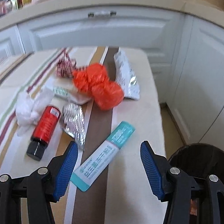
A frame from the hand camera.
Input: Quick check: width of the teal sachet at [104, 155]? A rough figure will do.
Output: 0.02 m.
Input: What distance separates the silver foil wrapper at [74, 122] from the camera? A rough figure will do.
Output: 0.16 m.
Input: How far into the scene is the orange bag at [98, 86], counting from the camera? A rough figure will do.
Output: 0.17 m.
